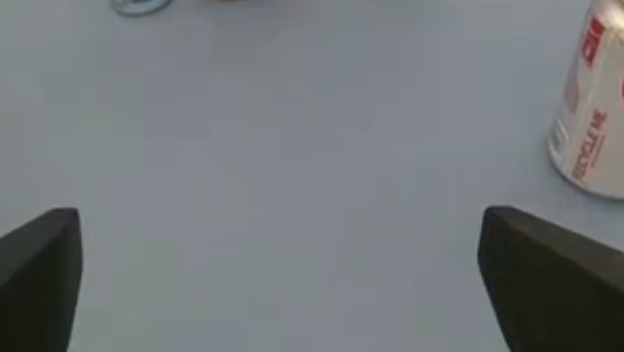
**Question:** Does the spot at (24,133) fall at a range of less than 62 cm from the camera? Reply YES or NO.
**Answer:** YES

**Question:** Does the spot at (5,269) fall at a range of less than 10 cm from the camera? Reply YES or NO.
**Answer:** YES

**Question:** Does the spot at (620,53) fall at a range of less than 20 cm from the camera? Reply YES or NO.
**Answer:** NO

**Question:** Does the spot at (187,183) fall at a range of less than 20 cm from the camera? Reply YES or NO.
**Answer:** NO

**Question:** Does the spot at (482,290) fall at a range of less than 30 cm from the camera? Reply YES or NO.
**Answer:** NO

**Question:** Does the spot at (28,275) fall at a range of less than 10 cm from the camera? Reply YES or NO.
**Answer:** YES

